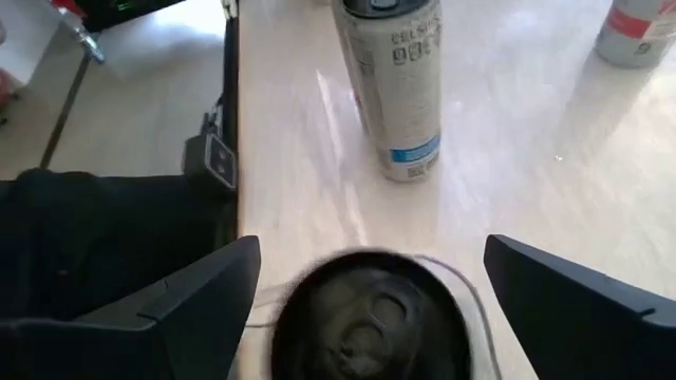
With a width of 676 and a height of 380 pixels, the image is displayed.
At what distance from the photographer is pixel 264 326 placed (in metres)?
0.263

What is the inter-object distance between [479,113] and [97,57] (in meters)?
2.707

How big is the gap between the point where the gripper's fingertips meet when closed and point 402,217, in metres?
0.181

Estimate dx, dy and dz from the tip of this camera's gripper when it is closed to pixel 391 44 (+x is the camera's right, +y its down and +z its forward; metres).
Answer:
(0.015, -0.098, 0.077)

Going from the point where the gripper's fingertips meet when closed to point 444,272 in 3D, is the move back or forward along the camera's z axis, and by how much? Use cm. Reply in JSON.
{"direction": "forward", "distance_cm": 14.6}

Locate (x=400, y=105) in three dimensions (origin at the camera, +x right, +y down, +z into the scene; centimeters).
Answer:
(3.7, -5.6, 22.3)

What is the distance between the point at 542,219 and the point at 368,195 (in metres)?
0.139

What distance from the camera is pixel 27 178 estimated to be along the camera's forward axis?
1.379 ft

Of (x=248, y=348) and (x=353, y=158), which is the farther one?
(x=353, y=158)

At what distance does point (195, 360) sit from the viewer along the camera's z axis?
0.070 m

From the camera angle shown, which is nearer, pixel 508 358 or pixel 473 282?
pixel 508 358

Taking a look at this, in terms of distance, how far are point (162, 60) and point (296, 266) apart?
2.208 m

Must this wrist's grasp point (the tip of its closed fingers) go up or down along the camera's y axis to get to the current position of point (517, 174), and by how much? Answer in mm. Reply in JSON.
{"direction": "up", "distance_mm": 32}

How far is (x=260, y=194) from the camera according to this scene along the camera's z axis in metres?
0.332

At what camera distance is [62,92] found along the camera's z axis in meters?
2.121

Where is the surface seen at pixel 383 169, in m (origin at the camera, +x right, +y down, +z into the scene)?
(0.034, -0.018, 0.300)

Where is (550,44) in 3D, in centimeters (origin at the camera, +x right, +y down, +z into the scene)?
(21.3, -15.0, 35.0)

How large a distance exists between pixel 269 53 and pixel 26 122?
95.08 inches

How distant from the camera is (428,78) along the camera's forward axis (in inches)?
8.42

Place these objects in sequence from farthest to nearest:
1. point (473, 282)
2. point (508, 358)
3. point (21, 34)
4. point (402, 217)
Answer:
point (21, 34)
point (402, 217)
point (473, 282)
point (508, 358)

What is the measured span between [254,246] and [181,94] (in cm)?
197.5

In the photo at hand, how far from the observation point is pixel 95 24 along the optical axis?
0.618 meters

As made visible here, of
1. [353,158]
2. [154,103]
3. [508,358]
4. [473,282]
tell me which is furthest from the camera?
[154,103]

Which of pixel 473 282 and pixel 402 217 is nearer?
pixel 473 282

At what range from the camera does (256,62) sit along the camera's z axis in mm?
449

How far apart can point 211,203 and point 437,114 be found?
0.711ft

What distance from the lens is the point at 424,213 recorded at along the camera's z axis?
28.3 centimetres
